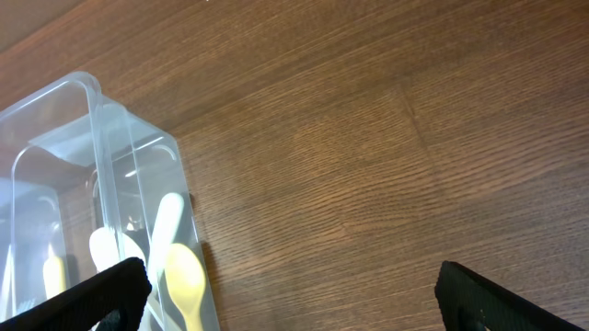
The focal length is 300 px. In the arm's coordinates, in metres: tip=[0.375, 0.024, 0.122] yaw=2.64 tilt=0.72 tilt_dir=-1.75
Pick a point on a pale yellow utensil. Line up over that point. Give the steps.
Pale yellow utensil: pixel (185, 272)
Going straight down, the gripper lands at: (340, 254)
Gap right in the picture ~ -0.120 m
Gap up in the picture ~ -0.016 m
Picture right, in the arm's axes = (cos(yaw), sin(yaw)) = (cos(2.64), sin(2.64)) = (-0.877, 0.481)
Picture up, in the arm's axes = (-sin(yaw), cos(yaw)) = (-0.481, -0.877)
Move = gap right * picture right + gap up * picture up = -0.120 * (-0.877, 0.481) + (-0.016) * (-0.481, -0.877) = (0.113, -0.044) m
Target = tip + move = (0.375, 0.024) + (0.113, -0.044) = (0.488, -0.020) m
Distance to move = sqrt(0.113**2 + (-0.044)**2) = 0.121 m
Already lined up (within 0.02 m)? 0.121 >= 0.02, so no
